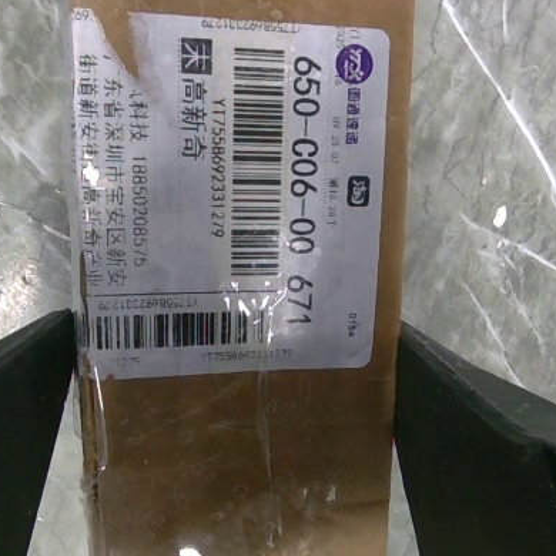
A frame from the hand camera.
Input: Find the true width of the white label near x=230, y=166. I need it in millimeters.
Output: about 64 mm
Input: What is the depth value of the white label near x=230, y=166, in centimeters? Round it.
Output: about 11 cm
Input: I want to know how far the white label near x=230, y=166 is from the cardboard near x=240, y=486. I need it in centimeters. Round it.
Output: about 7 cm
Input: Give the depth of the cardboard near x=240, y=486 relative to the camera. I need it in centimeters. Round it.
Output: about 12 cm
